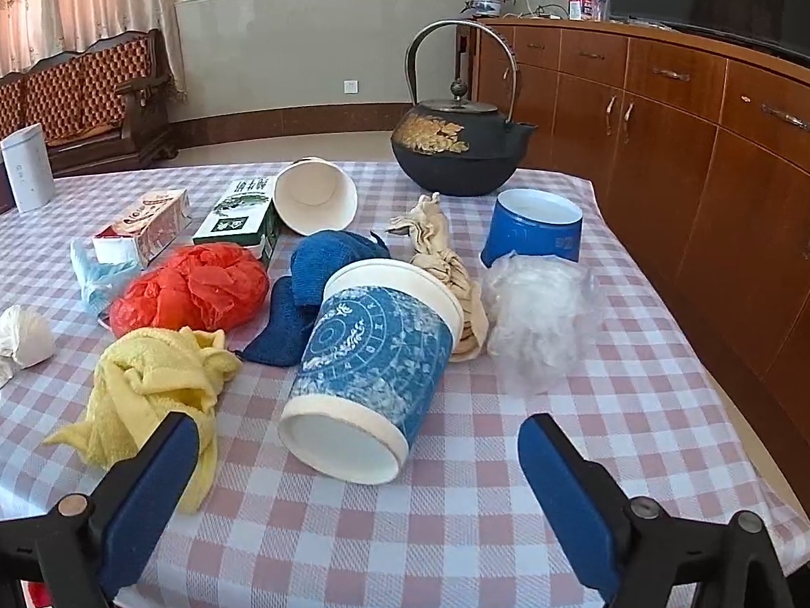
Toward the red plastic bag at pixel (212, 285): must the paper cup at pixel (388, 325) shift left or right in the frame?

Left.

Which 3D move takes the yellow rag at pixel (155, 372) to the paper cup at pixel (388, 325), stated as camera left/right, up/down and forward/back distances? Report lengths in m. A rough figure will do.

0.10 meters to the right; 0.02 meters up; 0.01 meters forward.

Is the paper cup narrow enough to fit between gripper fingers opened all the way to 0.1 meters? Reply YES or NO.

YES.

